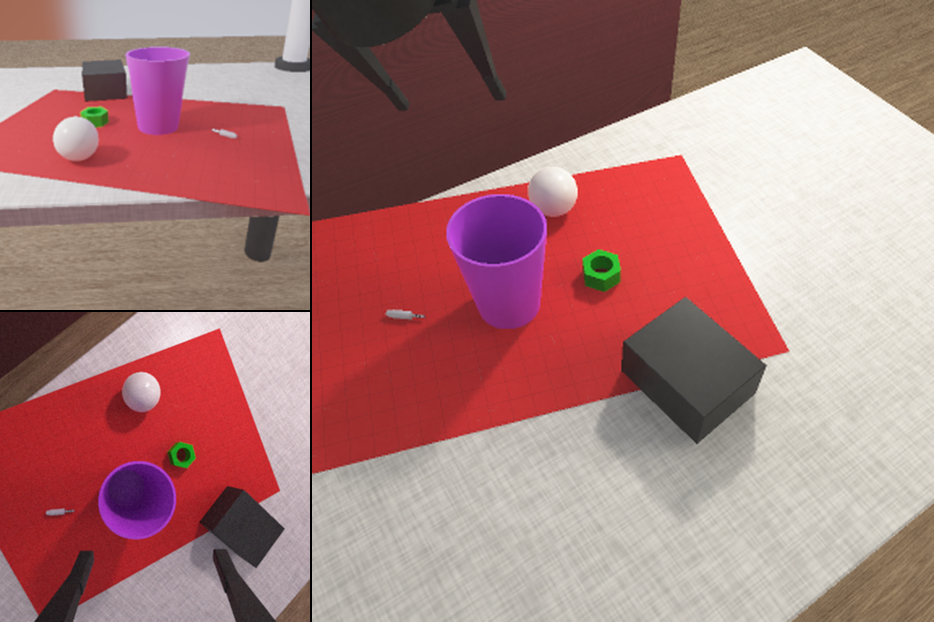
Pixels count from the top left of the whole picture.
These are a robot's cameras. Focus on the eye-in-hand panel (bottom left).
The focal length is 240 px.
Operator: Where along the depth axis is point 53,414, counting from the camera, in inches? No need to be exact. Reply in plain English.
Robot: Somewhere near 14 inches.
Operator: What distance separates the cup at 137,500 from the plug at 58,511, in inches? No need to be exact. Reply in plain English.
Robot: My estimate is 5 inches.
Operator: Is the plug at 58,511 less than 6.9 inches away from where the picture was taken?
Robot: No.
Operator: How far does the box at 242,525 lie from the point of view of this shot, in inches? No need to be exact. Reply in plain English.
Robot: The depth is 15 inches.
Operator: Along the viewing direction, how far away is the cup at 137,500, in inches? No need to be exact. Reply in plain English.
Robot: 16 inches.
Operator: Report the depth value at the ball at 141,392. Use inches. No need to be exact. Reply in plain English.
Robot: I'd say 13 inches.
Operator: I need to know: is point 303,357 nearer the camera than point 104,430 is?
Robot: No.
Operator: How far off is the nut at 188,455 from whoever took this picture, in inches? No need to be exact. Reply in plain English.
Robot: 16 inches.
